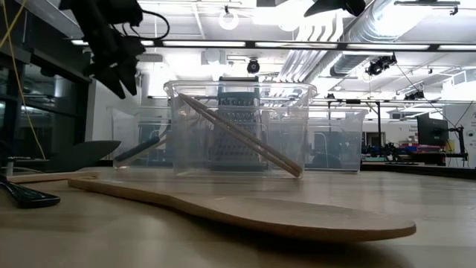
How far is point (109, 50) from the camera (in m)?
0.51
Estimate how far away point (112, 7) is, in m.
0.52
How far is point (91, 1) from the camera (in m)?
0.49
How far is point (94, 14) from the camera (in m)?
0.49
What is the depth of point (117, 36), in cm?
53.3
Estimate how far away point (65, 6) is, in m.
0.48
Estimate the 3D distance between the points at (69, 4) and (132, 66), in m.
0.16
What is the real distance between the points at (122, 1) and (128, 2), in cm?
1.2
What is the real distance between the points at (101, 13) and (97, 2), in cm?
2.0
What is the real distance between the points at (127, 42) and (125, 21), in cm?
11.5
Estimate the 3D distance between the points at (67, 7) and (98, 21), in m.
0.06
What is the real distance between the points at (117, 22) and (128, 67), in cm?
11.0
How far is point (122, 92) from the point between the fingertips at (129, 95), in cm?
2.5
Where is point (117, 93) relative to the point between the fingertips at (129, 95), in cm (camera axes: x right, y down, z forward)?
-2.8, -0.5, 0.1
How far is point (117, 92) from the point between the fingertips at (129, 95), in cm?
2.9
